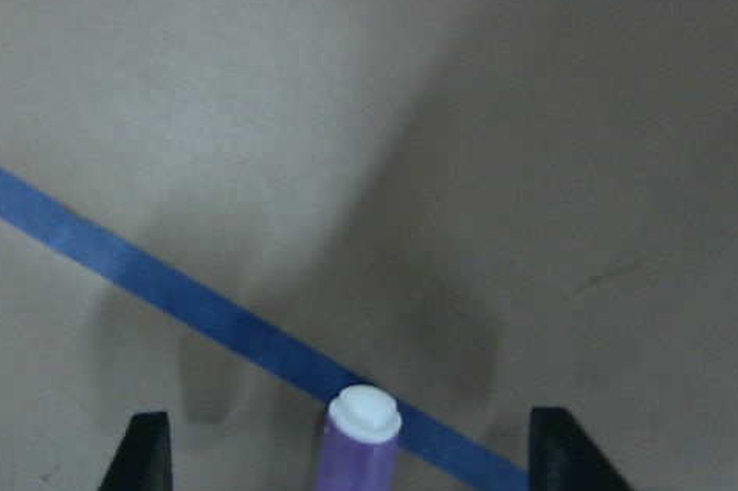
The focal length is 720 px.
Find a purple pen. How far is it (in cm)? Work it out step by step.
Location: (357, 462)
Edge pixels: (320, 463), (391, 475)
Apparent size = √((391 − 320)² + (475 − 463)²) = 72 px
Actual size ≈ 1.5 cm
Depth = focal length × actual size ÷ apparent size = 720 × 1.5 ÷ 72 = 15.0 cm
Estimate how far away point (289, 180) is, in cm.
14.8
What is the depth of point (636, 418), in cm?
15.7
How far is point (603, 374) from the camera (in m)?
0.15
